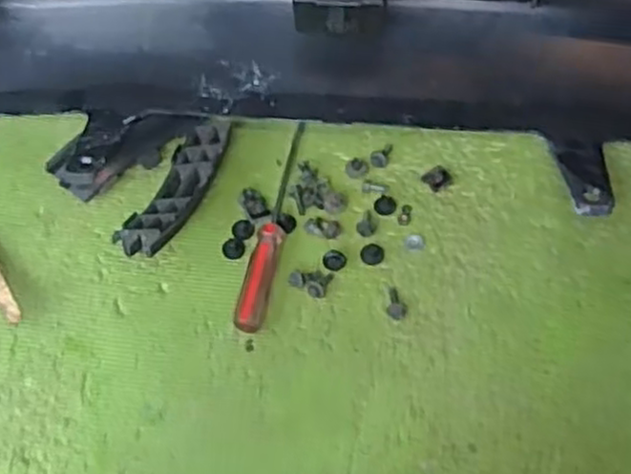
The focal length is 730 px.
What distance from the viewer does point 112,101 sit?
0.66m

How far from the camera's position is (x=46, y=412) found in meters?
0.56

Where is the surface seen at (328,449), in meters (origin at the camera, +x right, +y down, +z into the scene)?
(0.010, 0.158, 0.547)

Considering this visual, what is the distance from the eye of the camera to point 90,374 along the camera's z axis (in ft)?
1.88

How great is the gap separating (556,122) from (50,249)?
450 millimetres

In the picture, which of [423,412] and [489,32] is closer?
[423,412]

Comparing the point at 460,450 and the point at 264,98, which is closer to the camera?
the point at 460,450

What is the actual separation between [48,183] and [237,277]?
192 mm

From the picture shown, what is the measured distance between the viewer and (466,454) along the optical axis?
0.54 meters

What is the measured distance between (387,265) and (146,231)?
19.8cm

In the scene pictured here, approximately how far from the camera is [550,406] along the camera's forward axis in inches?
21.42

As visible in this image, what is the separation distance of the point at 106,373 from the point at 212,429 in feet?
0.32

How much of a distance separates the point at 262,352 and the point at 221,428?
67 millimetres

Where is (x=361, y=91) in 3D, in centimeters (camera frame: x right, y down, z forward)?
(4.3, -13.7, 68.9)

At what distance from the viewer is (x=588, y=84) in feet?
2.15

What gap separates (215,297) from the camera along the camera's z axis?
1.983ft

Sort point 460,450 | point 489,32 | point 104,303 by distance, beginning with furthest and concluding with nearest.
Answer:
point 489,32 > point 104,303 > point 460,450

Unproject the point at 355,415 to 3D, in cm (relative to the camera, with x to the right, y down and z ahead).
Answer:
(3.0, 13.5, 55.6)

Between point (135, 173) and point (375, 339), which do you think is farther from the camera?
point (135, 173)

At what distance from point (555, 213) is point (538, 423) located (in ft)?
0.58

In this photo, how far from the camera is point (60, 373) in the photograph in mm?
571

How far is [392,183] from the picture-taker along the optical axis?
64.3 cm

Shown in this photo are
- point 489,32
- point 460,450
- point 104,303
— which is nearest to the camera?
point 460,450
